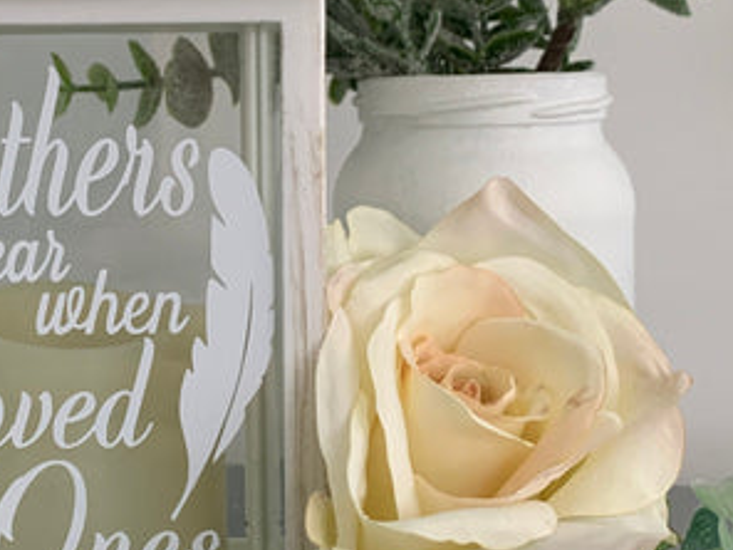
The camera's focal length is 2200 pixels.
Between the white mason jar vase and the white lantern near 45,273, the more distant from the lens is the white mason jar vase.
